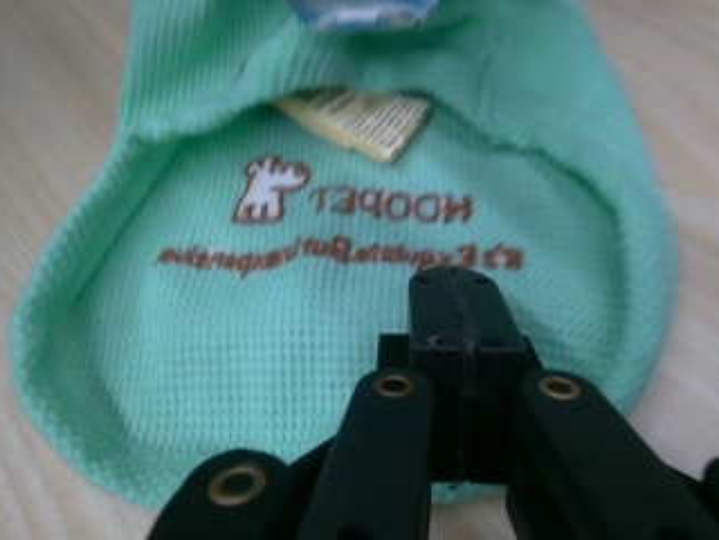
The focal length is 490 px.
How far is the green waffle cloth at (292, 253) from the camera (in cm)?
11.8
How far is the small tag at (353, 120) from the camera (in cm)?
14.3
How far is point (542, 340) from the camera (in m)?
0.10
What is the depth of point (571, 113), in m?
0.14
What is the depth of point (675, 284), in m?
0.12
